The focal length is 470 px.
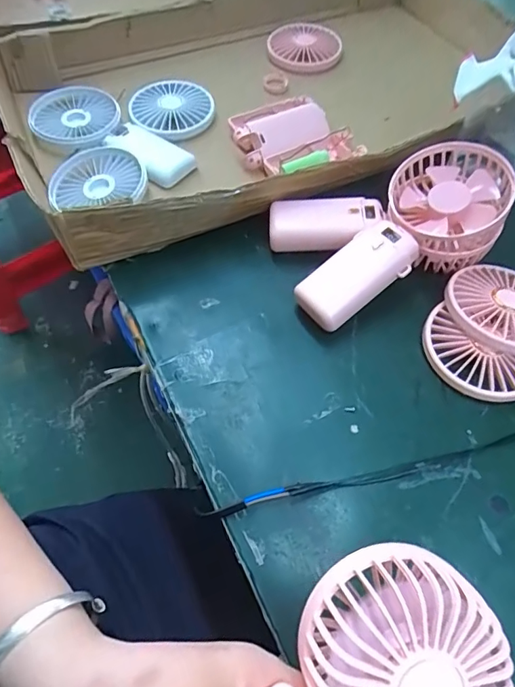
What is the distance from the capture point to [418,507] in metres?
0.296

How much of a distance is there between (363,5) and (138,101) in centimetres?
34.3

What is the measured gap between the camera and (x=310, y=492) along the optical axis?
11.83 inches

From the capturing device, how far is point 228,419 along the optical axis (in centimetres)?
32.7

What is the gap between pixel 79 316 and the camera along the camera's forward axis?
1.379 meters

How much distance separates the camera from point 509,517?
0.294m

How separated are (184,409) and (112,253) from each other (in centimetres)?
14.8

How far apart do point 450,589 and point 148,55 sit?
0.595 meters

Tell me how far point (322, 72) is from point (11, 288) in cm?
88.5

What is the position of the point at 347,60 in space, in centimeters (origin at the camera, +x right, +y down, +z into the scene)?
(11.0, -34.4, 57.8)

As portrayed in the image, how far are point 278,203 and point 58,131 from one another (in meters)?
0.238

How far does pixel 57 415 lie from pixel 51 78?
0.763m

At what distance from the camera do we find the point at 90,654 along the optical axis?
207 mm

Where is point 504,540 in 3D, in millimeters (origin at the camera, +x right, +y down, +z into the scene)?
(148, 118, 285)

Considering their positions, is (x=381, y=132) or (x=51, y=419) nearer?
(x=381, y=132)

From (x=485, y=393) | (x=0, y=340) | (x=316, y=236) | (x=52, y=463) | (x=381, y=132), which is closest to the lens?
(x=485, y=393)

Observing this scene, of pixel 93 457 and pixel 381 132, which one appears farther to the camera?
pixel 93 457

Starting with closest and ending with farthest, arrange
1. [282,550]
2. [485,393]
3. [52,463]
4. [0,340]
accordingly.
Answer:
[282,550] < [485,393] < [52,463] < [0,340]

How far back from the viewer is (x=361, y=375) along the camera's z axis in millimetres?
342

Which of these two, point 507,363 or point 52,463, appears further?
point 52,463

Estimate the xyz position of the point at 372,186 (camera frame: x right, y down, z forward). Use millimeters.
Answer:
(105, -143, 434)

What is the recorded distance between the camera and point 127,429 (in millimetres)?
1076

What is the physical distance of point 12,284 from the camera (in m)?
1.116
